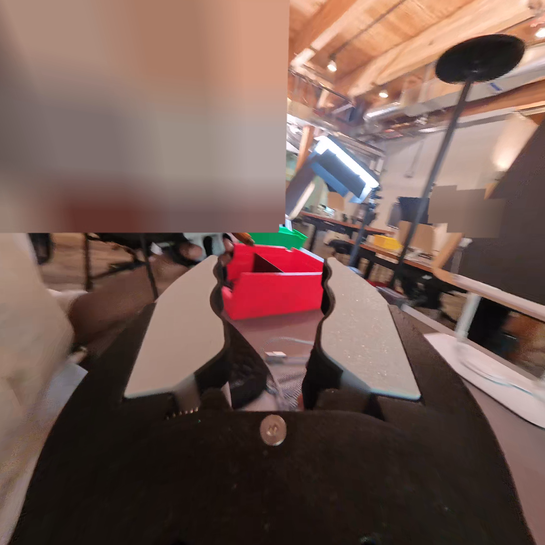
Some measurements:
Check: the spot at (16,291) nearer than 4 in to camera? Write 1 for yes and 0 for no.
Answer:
0
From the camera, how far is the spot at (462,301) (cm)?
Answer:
330.3 cm
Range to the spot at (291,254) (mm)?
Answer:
706 mm
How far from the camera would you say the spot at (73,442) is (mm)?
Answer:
51 mm
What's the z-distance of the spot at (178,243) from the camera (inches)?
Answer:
10.1 in
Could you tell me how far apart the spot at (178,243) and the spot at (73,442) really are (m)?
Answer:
0.225 m
